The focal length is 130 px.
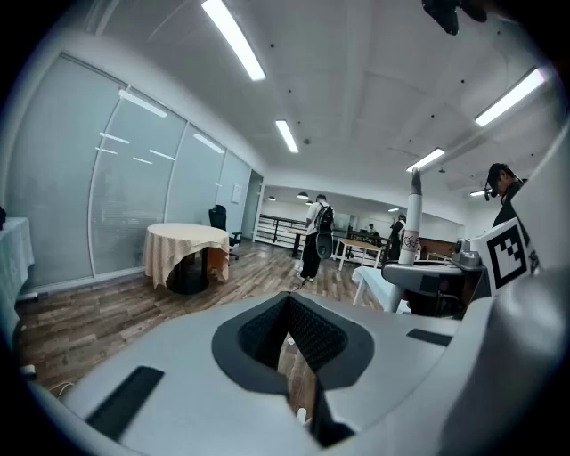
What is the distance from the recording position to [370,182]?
3.893 metres

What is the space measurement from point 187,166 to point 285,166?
334.9cm

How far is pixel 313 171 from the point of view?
14.213ft

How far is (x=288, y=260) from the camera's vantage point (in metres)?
3.453

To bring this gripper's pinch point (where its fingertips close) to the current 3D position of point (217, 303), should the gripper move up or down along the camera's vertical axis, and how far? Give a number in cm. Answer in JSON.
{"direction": "down", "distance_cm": 83.8}

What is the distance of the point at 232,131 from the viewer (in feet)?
8.604

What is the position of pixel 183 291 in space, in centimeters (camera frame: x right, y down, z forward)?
(-127.1, 79.6, 130.3)

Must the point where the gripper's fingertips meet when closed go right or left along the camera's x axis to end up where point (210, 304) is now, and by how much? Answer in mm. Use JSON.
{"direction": "left", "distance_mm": 879}

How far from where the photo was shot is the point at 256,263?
285.3 cm

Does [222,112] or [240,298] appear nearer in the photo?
[240,298]

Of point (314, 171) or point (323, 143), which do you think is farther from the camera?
point (314, 171)

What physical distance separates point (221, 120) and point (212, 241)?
2.601 metres

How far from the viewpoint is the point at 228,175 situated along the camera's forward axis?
2904 mm

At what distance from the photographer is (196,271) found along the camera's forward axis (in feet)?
6.146

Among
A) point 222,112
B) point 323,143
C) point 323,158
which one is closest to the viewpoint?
point 222,112

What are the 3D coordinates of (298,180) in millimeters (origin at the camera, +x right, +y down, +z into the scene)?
(381, -1573, 4458)

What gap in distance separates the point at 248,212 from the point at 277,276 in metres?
2.895

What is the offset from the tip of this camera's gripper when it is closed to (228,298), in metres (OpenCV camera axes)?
(-0.736, 0.840, 1.356)

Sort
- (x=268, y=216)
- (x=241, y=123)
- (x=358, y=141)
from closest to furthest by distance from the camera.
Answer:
(x=241, y=123) < (x=358, y=141) < (x=268, y=216)

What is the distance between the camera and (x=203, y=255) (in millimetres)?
1686

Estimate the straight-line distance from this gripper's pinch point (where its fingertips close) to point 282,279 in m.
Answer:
2.386

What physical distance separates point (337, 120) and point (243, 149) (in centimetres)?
253.7

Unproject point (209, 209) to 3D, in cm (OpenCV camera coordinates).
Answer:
(-150.3, -32.1, 238.5)

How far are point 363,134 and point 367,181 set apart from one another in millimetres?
1489

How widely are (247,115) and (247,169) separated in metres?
1.463

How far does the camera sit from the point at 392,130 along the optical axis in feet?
8.032

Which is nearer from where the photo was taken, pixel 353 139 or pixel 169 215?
pixel 169 215
